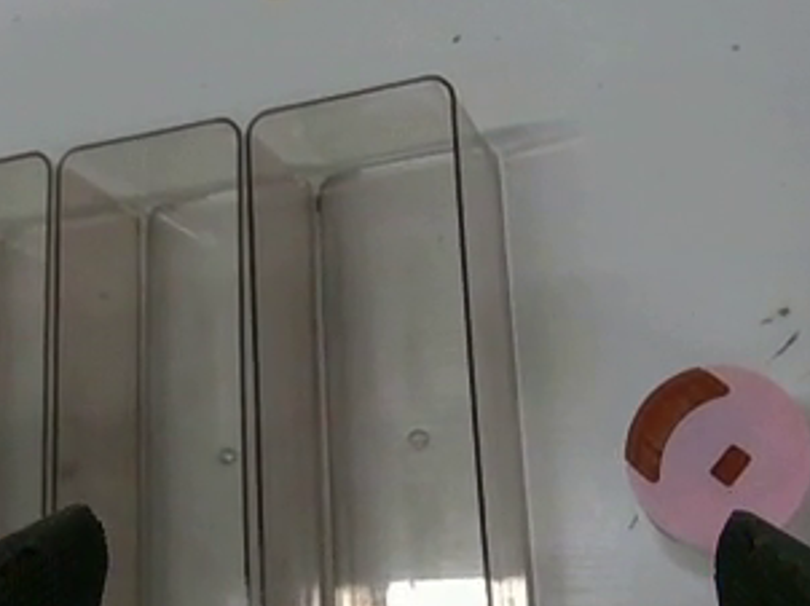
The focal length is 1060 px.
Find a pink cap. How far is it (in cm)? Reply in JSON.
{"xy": [720, 443], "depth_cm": 26.5}
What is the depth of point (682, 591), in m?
0.364
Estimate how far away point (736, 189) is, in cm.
38.3
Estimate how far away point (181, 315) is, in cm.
44.1
